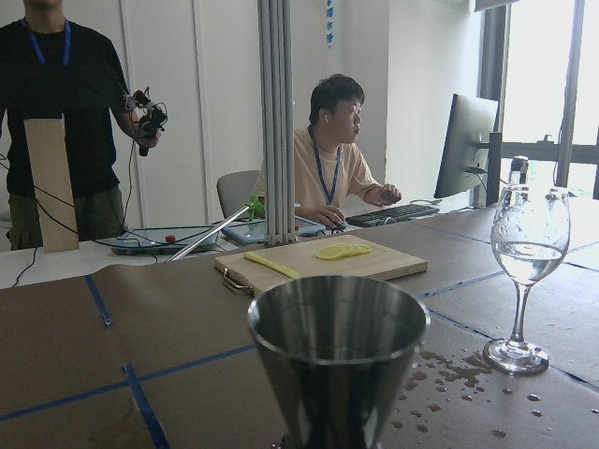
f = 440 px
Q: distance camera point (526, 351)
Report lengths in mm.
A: about 496 mm
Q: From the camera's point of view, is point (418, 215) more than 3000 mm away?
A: no
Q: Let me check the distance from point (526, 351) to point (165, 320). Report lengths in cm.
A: about 46.1 cm
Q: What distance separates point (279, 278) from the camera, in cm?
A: about 72.3 cm
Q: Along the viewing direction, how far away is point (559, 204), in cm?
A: about 43.8 cm
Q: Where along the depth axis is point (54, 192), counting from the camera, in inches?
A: about 49.7 in
